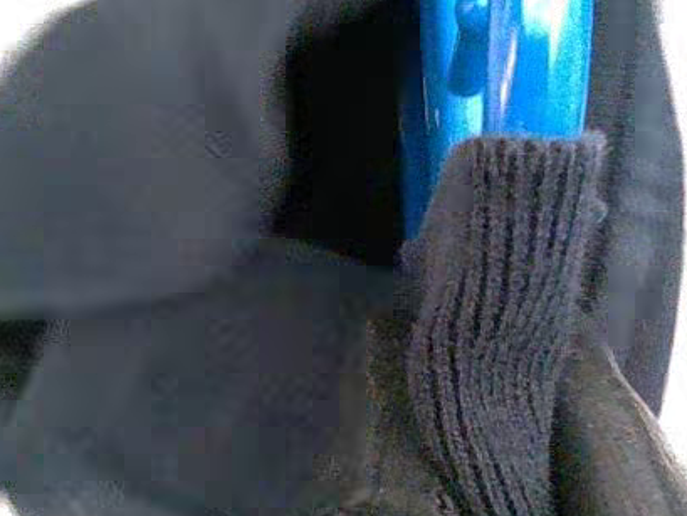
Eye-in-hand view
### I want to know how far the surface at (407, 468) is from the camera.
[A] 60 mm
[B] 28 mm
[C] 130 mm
A

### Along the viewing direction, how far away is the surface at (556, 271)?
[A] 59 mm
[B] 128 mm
A

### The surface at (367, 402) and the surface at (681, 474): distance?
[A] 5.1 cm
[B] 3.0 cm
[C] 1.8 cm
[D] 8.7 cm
B

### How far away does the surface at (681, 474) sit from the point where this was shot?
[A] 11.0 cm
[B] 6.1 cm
B

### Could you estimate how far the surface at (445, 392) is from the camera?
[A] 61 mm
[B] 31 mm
A

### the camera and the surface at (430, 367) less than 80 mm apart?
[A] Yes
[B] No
A

